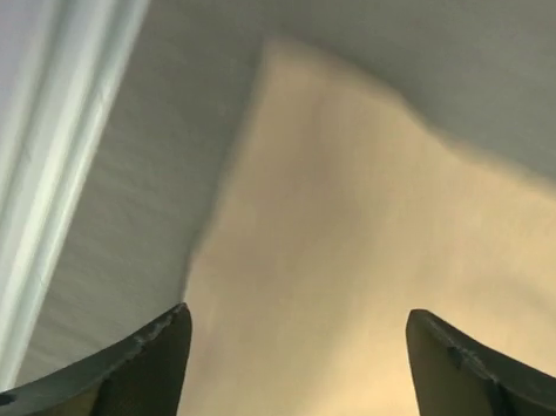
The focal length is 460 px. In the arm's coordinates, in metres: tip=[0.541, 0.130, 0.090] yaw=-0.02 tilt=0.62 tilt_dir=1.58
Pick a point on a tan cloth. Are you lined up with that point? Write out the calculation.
Tan cloth: at (352, 223)
Spot straight below the gripper: (307, 259)
Gap right in the picture ≈ 0.021 m
Gap up in the picture ≈ 0.017 m
Picture right, in the arm's axes = (cos(yaw), sin(yaw)) = (cos(-0.02), sin(-0.02)) = (1.000, -0.020)
Picture up, in the arm's axes = (-sin(yaw), cos(yaw)) = (0.020, 1.000)
Move = gap right * picture right + gap up * picture up = 0.021 * (1.000, -0.020) + 0.017 * (0.020, 1.000) = (0.021, 0.017) m
New position = tip + move = (0.541, 0.130) + (0.021, 0.017) = (0.562, 0.147) m
Length of the move = sqrt(0.021^2 + 0.017^2) = 0.027 m
Lined up (within 0.02 m)? 0.027 >= 0.02, so no
